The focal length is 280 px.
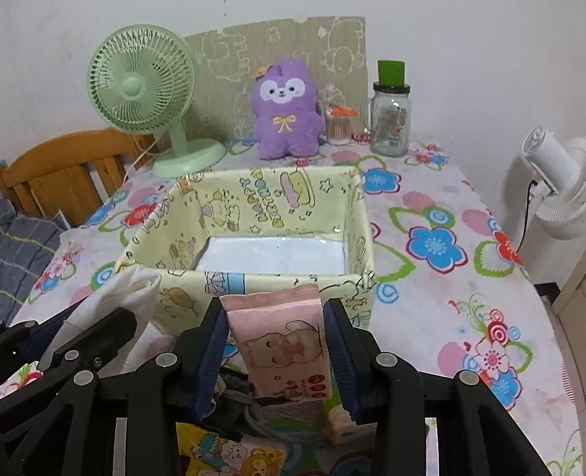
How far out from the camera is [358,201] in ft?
0.756

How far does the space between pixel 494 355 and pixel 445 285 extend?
0.096 meters

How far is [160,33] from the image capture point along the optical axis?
1.098 feet

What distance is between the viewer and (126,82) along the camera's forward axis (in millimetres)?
361

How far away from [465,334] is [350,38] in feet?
1.921

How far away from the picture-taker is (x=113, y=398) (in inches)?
2.27

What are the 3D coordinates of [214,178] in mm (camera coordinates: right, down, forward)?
(-85, -64, 296)

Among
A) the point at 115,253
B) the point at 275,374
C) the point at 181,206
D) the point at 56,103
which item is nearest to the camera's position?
the point at 275,374

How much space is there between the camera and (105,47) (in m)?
0.324

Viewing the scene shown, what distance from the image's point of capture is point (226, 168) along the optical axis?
539 mm

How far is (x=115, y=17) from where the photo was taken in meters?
0.441

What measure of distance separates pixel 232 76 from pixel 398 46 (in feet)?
1.266

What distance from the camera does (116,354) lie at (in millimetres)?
106

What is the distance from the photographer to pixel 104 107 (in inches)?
15.77

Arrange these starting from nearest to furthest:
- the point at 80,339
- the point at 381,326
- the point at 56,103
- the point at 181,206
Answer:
1. the point at 80,339
2. the point at 381,326
3. the point at 181,206
4. the point at 56,103

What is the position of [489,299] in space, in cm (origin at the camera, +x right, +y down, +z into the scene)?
(21.2, 6.6, 24.6)

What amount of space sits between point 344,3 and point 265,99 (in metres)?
0.288

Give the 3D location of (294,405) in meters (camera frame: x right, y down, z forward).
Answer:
(0.003, 0.132, 0.195)

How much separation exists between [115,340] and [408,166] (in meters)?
0.508

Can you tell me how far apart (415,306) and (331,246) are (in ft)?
0.376

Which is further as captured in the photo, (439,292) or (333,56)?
(333,56)

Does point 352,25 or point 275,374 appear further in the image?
point 352,25

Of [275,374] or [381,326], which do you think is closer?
[275,374]
